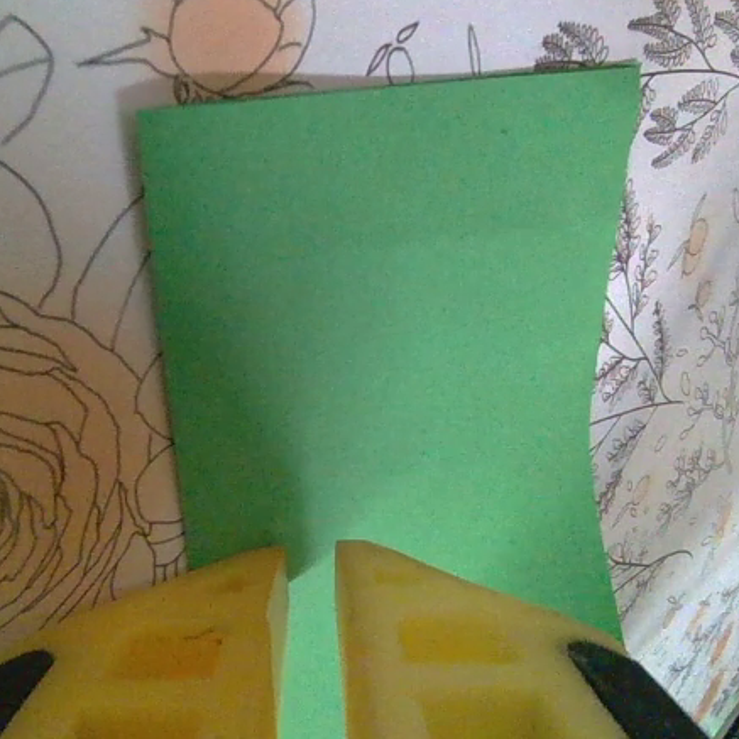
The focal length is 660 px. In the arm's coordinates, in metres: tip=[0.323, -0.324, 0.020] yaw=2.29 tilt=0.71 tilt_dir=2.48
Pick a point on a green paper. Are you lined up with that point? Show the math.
Green paper: pixel (383, 257)
Going straight down, the gripper lands at: (297, 566)
Offset right in the picture ≈ 0.014 m
Offset up in the picture ≈ 0.043 m
Picture right, in the arm's axes = (cos(yaw), sin(yaw)) = (cos(2.29), sin(2.29)) = (-0.659, 0.752)
Picture up, in the arm's axes = (-sin(yaw), cos(yaw)) = (-0.752, -0.659)
Move = offset right · picture right + offset up · picture up = 0.014 · (-0.659, 0.752) + 0.043 · (-0.752, -0.659) = (-0.042, -0.018) m
New position = tip + move = (0.323, -0.324) + (-0.042, -0.018) = (0.281, -0.342) m
Distance to move = √((-0.042)² + (-0.018)²) = 0.046 m
Lined up (within 0.02 m)? 0.046 ≥ 0.02, so no
